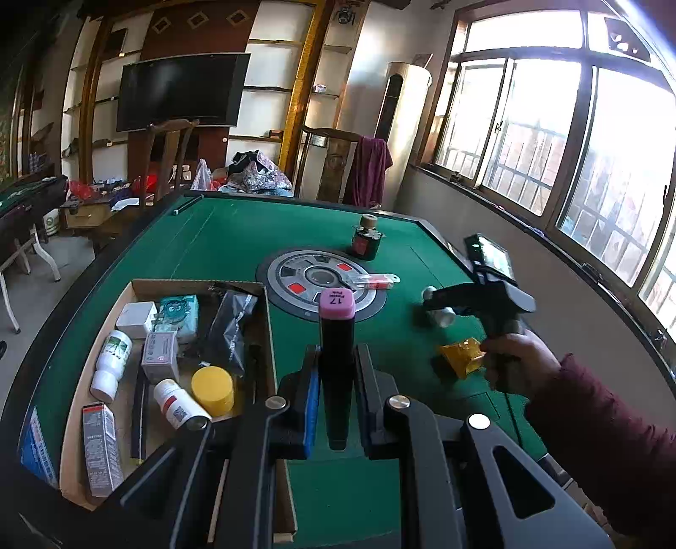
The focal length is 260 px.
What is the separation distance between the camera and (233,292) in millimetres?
299

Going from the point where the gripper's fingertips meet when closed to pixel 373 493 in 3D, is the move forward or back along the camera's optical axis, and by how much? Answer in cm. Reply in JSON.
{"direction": "forward", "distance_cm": 5.0}

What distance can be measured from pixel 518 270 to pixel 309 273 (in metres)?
1.18

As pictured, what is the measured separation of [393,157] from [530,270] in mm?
1376

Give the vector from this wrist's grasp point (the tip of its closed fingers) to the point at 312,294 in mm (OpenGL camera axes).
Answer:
(-38, 19, -279)

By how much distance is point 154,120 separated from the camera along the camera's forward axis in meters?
1.46

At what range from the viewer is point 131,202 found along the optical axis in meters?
1.37

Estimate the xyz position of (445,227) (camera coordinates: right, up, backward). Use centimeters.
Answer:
(75.8, 40.3, -168.5)

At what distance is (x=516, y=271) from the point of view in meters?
1.12

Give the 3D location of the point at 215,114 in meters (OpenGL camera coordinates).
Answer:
(-0.993, 1.399, -1.624)

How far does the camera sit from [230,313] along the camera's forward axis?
275mm

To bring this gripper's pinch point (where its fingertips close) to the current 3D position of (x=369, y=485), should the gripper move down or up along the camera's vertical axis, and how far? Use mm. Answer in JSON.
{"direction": "down", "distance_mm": 152}

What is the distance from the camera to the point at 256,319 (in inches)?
12.56

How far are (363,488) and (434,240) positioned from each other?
29.07 inches

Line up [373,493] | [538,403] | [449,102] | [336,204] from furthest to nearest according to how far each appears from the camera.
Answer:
1. [449,102]
2. [336,204]
3. [538,403]
4. [373,493]

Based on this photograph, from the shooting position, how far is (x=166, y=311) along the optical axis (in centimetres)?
27.8

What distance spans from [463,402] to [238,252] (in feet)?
1.49

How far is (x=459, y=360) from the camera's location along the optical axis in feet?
1.06

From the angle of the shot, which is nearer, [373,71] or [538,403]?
[538,403]

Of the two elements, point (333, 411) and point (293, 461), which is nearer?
point (333, 411)

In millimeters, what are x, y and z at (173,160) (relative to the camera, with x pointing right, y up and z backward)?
(-760, 579, -936)

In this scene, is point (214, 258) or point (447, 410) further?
point (214, 258)

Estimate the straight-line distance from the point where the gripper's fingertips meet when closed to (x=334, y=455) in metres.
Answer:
0.15

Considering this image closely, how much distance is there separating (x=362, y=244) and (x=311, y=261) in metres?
0.12

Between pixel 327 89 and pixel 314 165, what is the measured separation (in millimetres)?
708

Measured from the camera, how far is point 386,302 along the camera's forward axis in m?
0.44

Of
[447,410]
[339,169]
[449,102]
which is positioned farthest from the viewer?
[449,102]
